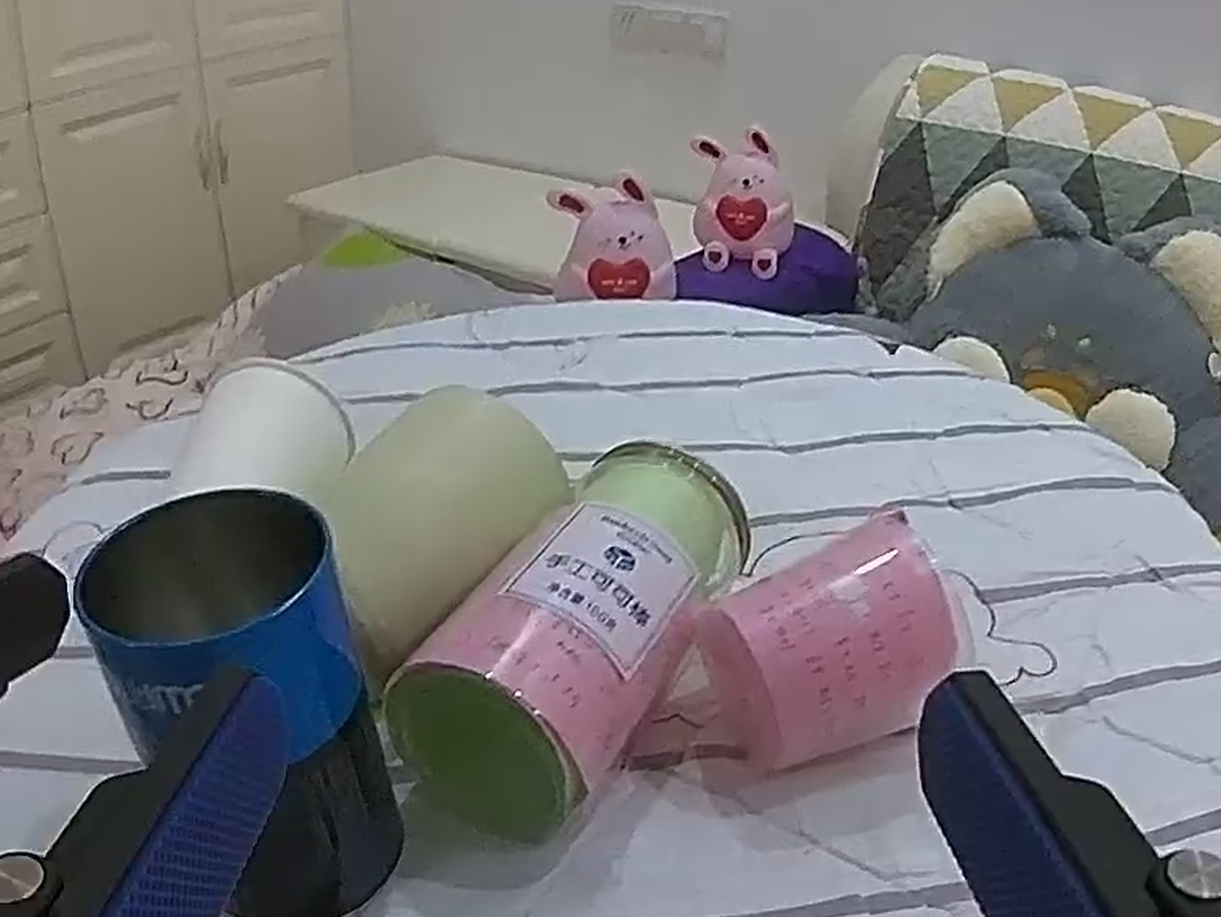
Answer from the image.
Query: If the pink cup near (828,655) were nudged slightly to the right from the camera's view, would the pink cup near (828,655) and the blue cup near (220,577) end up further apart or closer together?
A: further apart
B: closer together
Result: A
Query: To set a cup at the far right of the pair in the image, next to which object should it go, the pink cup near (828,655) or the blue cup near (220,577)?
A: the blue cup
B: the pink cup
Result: B
